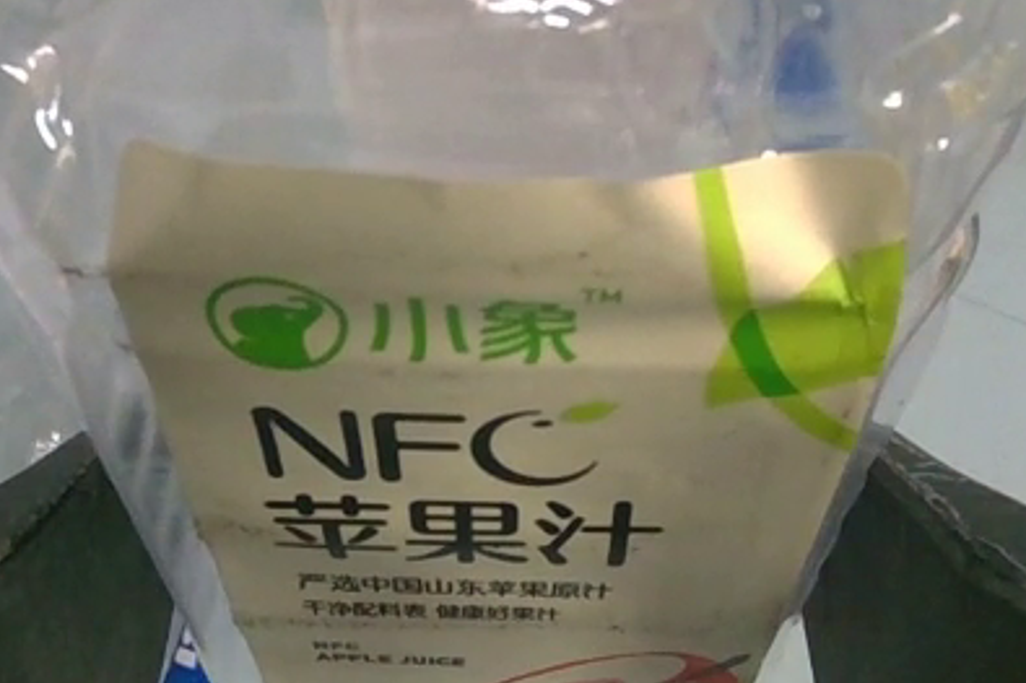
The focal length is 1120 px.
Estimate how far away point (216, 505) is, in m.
0.095
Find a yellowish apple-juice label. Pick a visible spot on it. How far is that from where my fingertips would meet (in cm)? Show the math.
Where the fingertips would meet: pixel (498, 407), depth: about 14.9 cm
Yellowish apple-juice label: pixel (513, 388), depth: about 8.5 cm
Forward = object depth - fingertip depth = 8.5 - 14.9 = -6.4 cm
Right of the fingertips: about 0.2 cm
Down from the fingertips: about -0.9 cm
Distance = sqrt(forward^2 + right^2 + down^2) = sqrt((-6.4)^2 + 0.2^2 + (-0.9)^2) = 6.5 cm
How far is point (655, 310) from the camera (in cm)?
8.0
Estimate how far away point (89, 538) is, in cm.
11.0
